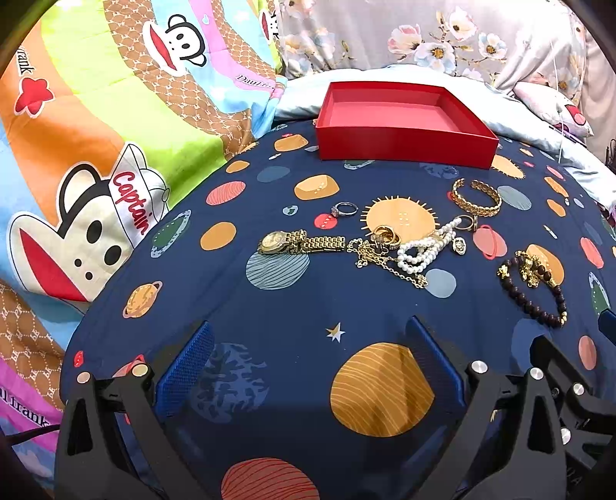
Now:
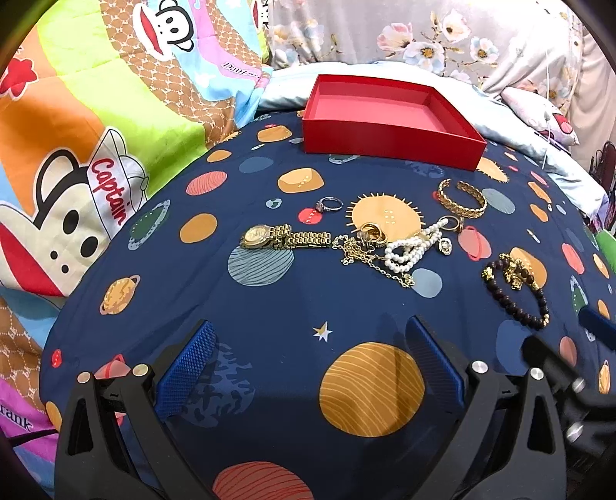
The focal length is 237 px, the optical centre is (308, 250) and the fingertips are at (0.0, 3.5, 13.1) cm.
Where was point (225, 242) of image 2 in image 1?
[243, 249]
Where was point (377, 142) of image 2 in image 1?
[390, 146]
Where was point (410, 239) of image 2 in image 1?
[423, 240]
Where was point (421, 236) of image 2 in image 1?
[435, 236]
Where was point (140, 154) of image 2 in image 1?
[160, 166]
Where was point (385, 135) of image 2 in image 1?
[398, 138]
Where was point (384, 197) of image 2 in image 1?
[398, 199]
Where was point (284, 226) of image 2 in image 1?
[300, 231]
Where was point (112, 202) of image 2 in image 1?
[135, 213]
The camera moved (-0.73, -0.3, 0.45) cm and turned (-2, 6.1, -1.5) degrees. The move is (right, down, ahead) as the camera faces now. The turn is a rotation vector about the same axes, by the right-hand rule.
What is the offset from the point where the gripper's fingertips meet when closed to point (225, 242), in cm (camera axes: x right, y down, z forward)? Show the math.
Same point in image 1: (243, 249)
Lens distortion: too large to triangulate
Depth ≈ 17.5 cm
Right of the camera ≈ -6.4 cm
Down from the camera ≈ -0.6 cm
Offset = (right, down, depth) − fingertips = (-6.4, -0.6, 17.5) − (0.0, 3.5, 13.1) = (-6.4, -4.1, 4.4) cm
Is that point where the fingertips would close? no
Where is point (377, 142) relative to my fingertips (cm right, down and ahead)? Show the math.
Same point in image 1: (390, 146)
Lens distortion: too large to triangulate
Depth ≈ 25.1 cm
Right of the camera ≈ 8.1 cm
Down from the camera ≈ -12.7 cm
Offset = (right, down, depth) − fingertips = (8.1, -12.7, 25.1) − (0.0, 3.5, 13.1) = (8.1, -16.2, 12.0) cm
Is that point where the fingertips would close? no
